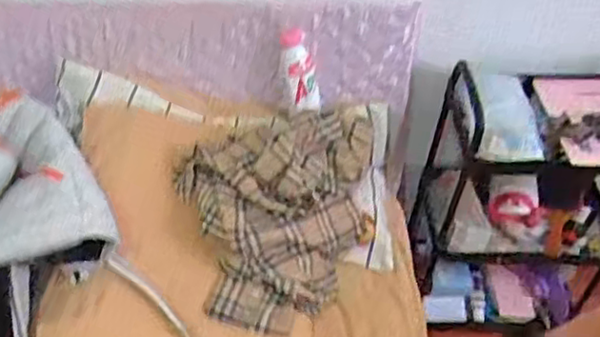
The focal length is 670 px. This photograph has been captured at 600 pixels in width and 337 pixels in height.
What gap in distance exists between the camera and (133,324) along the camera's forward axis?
3.302 ft

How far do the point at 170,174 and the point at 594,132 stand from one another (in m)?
0.71

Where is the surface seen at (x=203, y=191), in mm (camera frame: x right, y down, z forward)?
(-155, 37, 1066)

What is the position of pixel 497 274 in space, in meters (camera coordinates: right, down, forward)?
(0.415, 0.227, 1.512)

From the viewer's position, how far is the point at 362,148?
1.18m

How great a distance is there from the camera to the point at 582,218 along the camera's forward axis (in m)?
1.34

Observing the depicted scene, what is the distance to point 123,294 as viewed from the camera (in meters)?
1.02

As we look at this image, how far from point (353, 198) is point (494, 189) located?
0.945 feet

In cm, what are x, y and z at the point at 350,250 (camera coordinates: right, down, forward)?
(8.4, 14.0, 116.5)

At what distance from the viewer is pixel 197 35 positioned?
1.19 m

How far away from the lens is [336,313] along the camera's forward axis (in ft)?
3.57

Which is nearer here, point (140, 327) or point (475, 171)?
point (140, 327)

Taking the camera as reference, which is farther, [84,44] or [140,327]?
[84,44]

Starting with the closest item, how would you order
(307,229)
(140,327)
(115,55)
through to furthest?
(140,327) → (307,229) → (115,55)

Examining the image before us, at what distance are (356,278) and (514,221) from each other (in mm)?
355

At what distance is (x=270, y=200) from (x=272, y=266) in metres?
0.10

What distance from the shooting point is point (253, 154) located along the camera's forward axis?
1110 millimetres

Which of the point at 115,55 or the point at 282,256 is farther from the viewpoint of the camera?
the point at 115,55

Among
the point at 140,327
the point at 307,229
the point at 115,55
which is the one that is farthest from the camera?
the point at 115,55

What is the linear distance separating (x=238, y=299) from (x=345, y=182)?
277 millimetres

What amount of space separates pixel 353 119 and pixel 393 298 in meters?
0.31

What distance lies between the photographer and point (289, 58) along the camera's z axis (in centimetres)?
120.3

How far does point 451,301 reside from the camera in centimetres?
151.7
